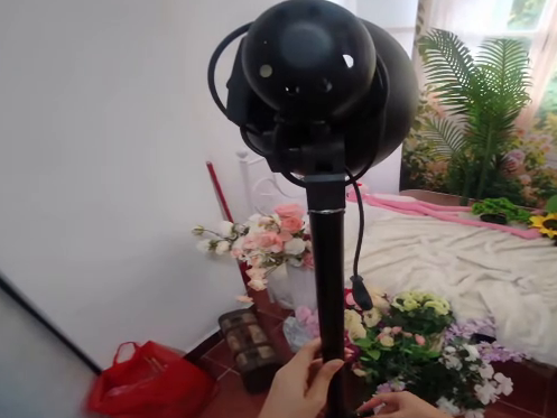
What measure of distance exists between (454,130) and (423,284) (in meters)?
1.218

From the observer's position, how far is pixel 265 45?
0.173 metres

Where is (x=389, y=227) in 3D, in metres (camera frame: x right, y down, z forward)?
(0.610, 0.135, 1.881)

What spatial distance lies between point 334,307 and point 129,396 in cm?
128.9

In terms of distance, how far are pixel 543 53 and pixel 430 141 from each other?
0.751 m

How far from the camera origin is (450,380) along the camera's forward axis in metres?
1.006

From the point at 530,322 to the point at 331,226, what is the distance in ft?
4.575

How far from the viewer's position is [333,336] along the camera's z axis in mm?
327

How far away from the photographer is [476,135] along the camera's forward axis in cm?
197.3

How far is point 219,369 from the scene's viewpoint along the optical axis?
1492 millimetres

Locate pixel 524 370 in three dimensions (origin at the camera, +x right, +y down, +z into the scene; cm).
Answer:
(106.2, 92.1, 128.8)

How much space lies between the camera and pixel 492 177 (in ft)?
7.372

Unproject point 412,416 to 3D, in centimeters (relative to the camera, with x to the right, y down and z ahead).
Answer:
(17.2, 35.7, 39.7)

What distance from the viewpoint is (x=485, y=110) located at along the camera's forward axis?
1884mm

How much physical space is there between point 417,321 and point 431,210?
108.9 cm

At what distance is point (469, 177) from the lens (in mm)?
2117

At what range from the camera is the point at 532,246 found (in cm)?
163.8
